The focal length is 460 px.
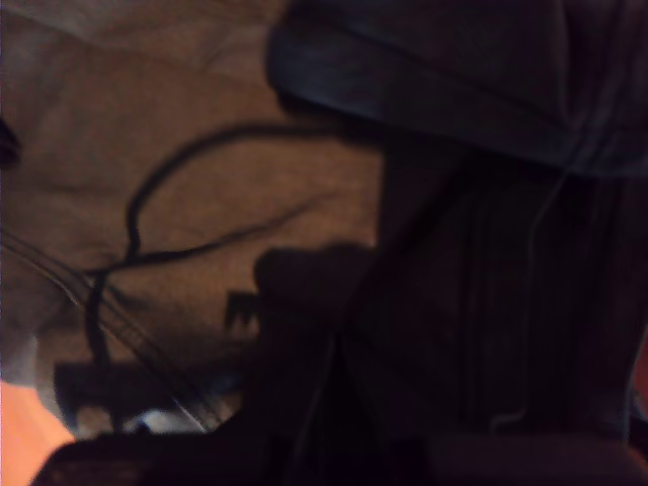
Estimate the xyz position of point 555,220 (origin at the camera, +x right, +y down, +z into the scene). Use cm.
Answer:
(5.4, -0.6, 11.1)

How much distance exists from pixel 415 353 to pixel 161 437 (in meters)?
0.08

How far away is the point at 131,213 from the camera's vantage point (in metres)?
0.15

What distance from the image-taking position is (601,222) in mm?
107

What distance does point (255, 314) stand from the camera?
130 mm

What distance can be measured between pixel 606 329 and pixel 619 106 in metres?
0.05

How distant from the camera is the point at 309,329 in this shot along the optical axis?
127mm

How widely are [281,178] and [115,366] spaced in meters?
0.08

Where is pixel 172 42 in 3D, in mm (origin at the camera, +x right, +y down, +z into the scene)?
(-45, -58, 132)

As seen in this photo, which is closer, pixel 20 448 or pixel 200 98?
pixel 200 98

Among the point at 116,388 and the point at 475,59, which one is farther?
the point at 116,388

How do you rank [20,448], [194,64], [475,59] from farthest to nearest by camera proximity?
[20,448]
[194,64]
[475,59]

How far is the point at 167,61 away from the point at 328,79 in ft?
0.17

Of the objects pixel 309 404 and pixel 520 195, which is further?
pixel 520 195

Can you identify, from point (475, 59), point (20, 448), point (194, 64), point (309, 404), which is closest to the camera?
point (309, 404)

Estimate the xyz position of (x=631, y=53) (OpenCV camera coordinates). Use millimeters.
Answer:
(65, -41, 99)

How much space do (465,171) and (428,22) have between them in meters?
0.04

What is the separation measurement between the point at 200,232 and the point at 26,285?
66 mm

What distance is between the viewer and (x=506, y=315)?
0.373 feet

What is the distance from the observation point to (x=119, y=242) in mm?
148

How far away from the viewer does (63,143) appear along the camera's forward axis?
0.15 m

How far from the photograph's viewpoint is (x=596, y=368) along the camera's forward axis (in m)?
0.11

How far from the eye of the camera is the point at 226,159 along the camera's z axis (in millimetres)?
133
